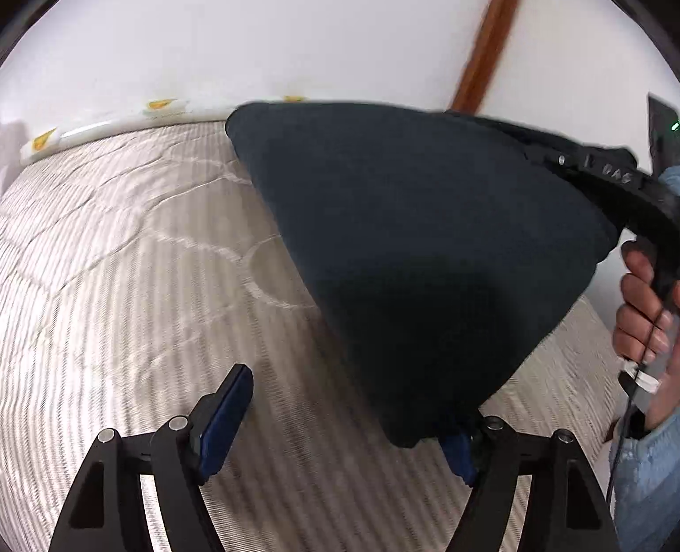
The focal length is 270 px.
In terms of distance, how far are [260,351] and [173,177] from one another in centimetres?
21.5

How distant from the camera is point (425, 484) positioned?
10.5 cm

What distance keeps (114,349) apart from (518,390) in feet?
0.89

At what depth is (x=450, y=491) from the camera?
0.10 meters

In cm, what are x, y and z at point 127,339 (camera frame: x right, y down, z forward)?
(-11.9, 3.3, 11.5)

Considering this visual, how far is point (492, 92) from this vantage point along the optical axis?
1.617ft

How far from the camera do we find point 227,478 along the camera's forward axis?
87 millimetres

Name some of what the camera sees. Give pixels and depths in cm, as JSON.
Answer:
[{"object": "bed", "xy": [117, 277], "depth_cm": 13.8}]

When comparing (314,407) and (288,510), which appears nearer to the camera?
(288,510)

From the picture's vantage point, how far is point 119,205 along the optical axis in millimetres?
184

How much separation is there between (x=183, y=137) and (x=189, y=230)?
23.1cm

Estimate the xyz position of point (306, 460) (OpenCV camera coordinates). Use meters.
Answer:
(-0.016, 0.085, 0.104)

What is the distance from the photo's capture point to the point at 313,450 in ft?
0.35

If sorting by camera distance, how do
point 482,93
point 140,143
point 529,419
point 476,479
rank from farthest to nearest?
point 482,93 → point 140,143 → point 529,419 → point 476,479

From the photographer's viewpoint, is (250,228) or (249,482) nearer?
(249,482)

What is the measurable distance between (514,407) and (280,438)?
162 millimetres

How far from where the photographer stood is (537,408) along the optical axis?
0.15m

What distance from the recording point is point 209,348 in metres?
0.13
